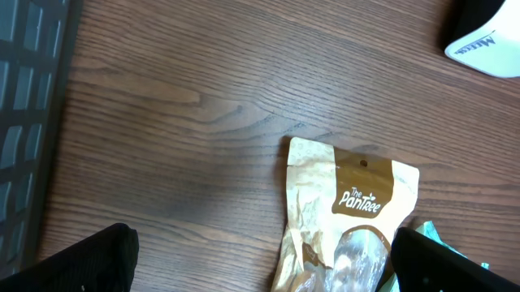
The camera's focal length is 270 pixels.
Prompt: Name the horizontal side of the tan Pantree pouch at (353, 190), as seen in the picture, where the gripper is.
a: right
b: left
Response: b

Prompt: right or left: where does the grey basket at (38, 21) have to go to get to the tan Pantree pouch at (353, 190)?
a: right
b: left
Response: a

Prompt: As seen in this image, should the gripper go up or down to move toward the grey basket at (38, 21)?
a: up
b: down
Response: a

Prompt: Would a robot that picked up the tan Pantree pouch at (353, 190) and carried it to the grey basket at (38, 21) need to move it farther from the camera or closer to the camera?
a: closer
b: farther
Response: a

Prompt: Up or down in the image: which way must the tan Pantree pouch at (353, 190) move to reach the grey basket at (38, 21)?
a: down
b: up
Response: b

